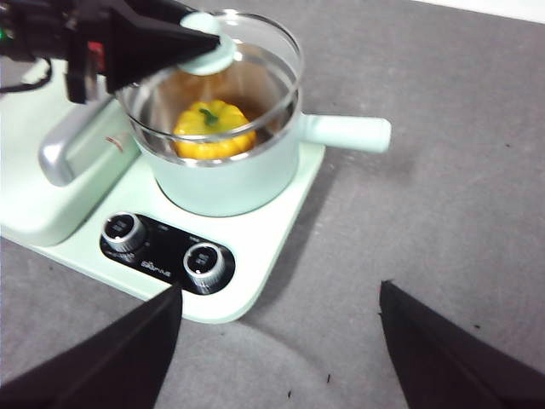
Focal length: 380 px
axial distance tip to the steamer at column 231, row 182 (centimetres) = 21
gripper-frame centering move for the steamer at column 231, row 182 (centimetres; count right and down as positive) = -4, 3
